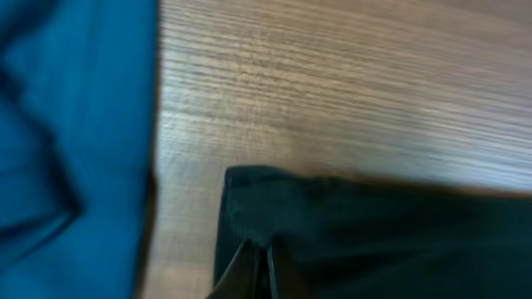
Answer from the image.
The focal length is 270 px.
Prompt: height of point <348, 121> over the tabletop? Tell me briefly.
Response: It's 0 mm up.

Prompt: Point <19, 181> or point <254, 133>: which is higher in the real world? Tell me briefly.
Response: Point <19, 181> is higher.

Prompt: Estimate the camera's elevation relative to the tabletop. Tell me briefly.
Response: It's 124 mm up.

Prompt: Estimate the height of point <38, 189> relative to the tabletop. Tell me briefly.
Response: Its height is 20 mm.

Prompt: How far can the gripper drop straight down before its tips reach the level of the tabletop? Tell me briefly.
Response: I'd estimate 30 mm.

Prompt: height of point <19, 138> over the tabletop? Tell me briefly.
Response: It's 17 mm up.

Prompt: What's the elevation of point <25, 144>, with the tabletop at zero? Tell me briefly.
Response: Its height is 17 mm.

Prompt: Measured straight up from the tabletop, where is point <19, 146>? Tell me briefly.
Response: Its height is 18 mm.

